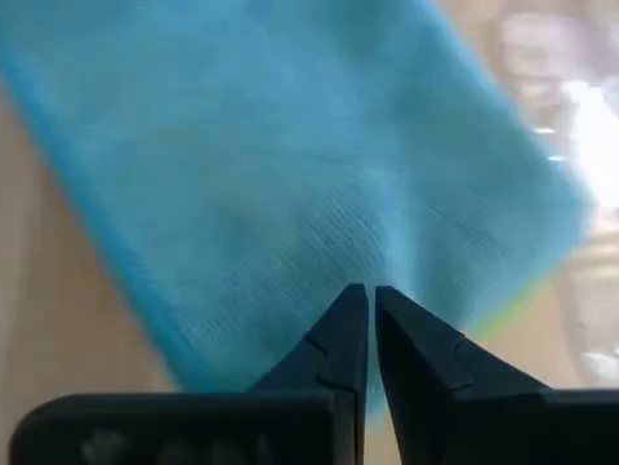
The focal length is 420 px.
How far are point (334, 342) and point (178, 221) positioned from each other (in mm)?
97

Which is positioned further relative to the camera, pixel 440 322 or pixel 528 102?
pixel 528 102

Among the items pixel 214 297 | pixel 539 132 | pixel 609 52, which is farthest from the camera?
pixel 609 52

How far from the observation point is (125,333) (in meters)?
0.15

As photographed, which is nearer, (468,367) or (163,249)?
(468,367)

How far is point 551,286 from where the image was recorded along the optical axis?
18.7 cm

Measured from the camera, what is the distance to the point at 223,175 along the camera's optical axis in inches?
6.30

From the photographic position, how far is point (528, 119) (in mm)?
220

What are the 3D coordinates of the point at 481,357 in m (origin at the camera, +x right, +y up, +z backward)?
(0.028, -0.021, -0.067)

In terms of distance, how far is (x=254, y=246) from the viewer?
0.15m

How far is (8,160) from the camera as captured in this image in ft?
0.56

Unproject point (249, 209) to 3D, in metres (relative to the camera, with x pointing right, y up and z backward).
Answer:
(-0.022, 0.008, -0.157)

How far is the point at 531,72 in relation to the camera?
0.770ft

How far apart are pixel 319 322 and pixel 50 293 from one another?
11.9 cm

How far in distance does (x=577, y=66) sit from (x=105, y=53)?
257mm

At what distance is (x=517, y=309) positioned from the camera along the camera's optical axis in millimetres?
180

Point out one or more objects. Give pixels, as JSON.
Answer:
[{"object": "teal towel", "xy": [316, 221]}]

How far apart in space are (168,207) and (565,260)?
179 mm
